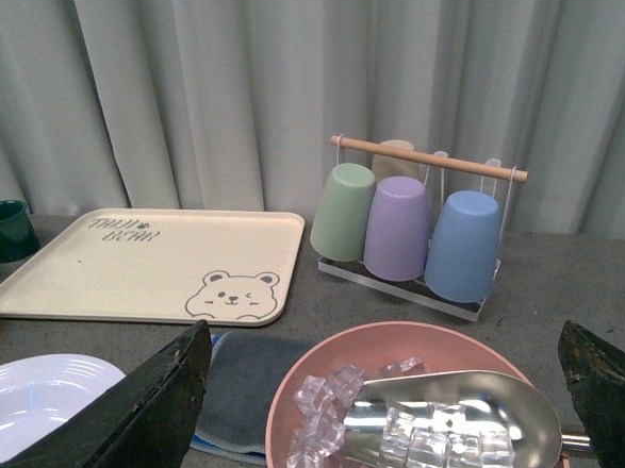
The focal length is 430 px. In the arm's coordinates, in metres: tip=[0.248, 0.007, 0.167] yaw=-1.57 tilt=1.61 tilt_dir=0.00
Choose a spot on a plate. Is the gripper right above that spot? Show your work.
Plate: pixel (43, 396)
Spot straight below the gripper: below the image
Error right in the image: about -0.301 m
Error up in the image: about 0.206 m
Image right, in the arm's axes = (cos(yaw), sin(yaw)) = (cos(-1.57), sin(-1.57)) = (0.001, -1.000)
Image up, in the arm's axes = (-sin(yaw), cos(yaw)) = (1.000, 0.001)
Move = error right * image right + error up * image up = -0.301 * (0.001, -1.000) + 0.206 * (1.000, 0.001) = (0.206, 0.301) m
Target = tip + move = (0.248, 0.007) + (0.206, 0.301) = (0.454, 0.308) m
Distance to move = sqrt(0.206^2 + 0.301^2) = 0.365 m
Lined up (within 0.02 m)? 0.365 >= 0.02, so no
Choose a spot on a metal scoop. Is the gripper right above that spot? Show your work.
Metal scoop: pixel (425, 422)
Spot straight below the gripper: below the image
Error right in the image: about 0.047 m
Error up in the image: about 0.126 m
Image right, in the arm's axes = (cos(yaw), sin(yaw)) = (cos(-1.57), sin(-1.57)) = (0.001, -1.000)
Image up, in the arm's axes = (-sin(yaw), cos(yaw)) = (1.000, 0.001)
Move = error right * image right + error up * image up = 0.047 * (0.001, -1.000) + 0.126 * (1.000, 0.001) = (0.126, -0.047) m
Target = tip + move = (0.248, 0.007) + (0.126, -0.047) = (0.374, -0.040) m
Distance to move = sqrt(0.126^2 + (-0.047)^2) = 0.134 m
Lined up (within 0.02 m)? 0.134 >= 0.02, so no
